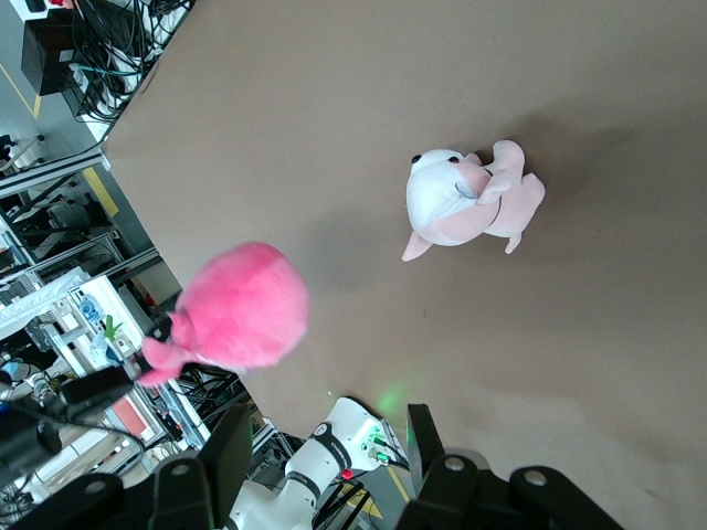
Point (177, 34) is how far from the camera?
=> Maybe 86.0 centimetres.
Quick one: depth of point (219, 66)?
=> Roughly 82.8 centimetres.
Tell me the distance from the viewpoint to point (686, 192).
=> Point (686, 192) sits about 45.4 centimetres away.
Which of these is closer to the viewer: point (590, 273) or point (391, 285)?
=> Point (590, 273) is nearer.
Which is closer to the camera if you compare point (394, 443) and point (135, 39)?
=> Looks like point (135, 39).
